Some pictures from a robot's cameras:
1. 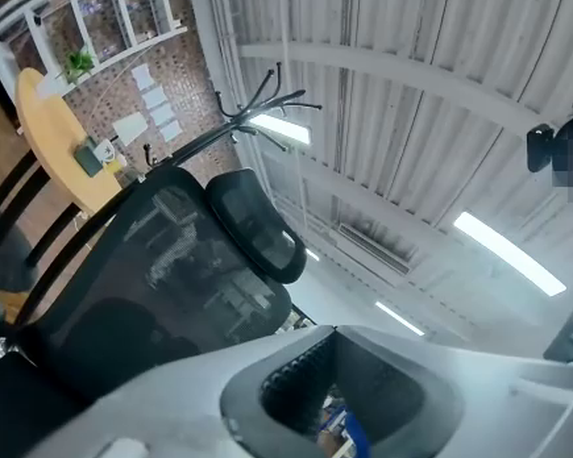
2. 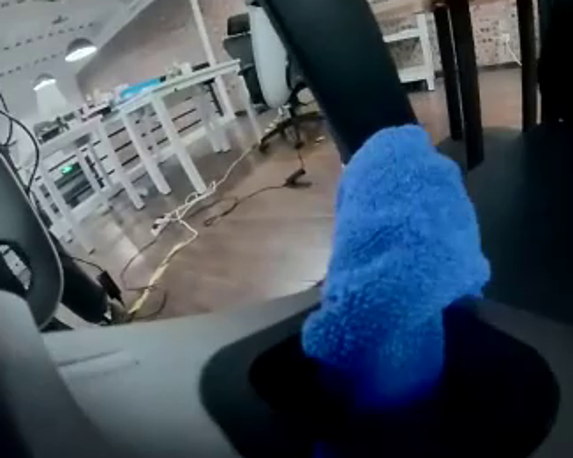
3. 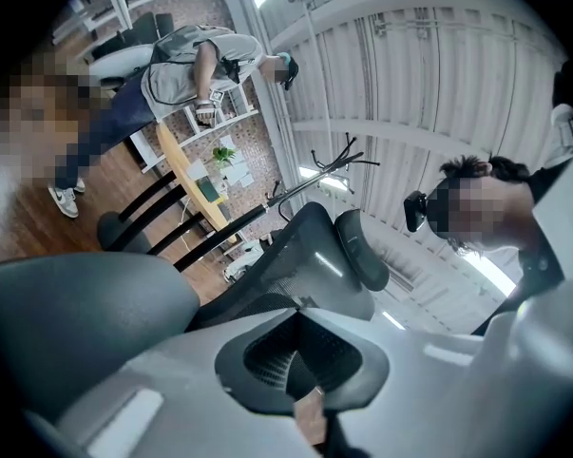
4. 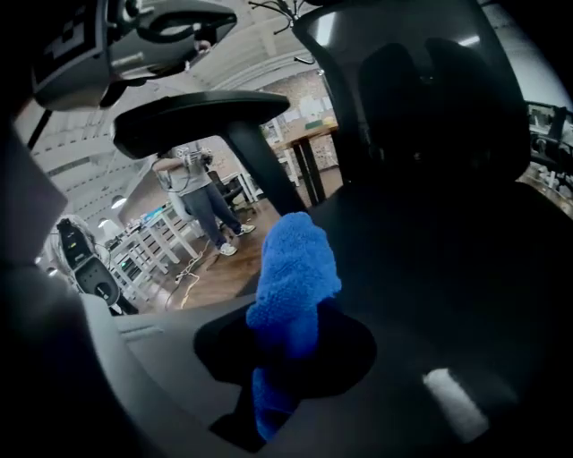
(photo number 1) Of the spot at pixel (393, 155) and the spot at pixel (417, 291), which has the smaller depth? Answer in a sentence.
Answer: The nearer to the camera, of the spot at pixel (393, 155) and the spot at pixel (417, 291), is the spot at pixel (393, 155).
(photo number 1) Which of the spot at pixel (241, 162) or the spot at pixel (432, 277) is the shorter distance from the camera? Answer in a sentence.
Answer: Between the spot at pixel (241, 162) and the spot at pixel (432, 277), the one more in the foreground is the spot at pixel (432, 277).
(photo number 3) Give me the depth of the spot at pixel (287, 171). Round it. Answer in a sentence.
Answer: The range from the camera to the spot at pixel (287, 171) is 323 cm.
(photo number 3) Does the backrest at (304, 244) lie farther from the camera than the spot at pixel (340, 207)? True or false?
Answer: false
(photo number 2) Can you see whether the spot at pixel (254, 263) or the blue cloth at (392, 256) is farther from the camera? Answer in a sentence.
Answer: Measured from the camera, the farther of the spot at pixel (254, 263) and the blue cloth at (392, 256) is the spot at pixel (254, 263).
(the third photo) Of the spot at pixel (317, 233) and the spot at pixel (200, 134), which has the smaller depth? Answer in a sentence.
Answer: For the spot at pixel (317, 233) versus the spot at pixel (200, 134), closer to the camera is the spot at pixel (317, 233).
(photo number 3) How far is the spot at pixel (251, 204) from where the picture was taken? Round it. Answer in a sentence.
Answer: From where the picture was taken, the spot at pixel (251, 204) is about 320 cm away.
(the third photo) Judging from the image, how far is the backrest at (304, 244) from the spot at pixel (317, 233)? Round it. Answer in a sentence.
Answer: As the crow flies, the backrest at (304, 244) to the spot at pixel (317, 233) is 6 cm.
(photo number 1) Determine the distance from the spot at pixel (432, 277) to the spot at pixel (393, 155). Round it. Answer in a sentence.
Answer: The spot at pixel (432, 277) and the spot at pixel (393, 155) sit about 203 cm from each other.
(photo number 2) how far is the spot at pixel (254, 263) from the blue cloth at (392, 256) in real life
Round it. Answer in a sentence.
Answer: A straight line from the blue cloth at (392, 256) to the spot at pixel (254, 263) would be 102 cm long.
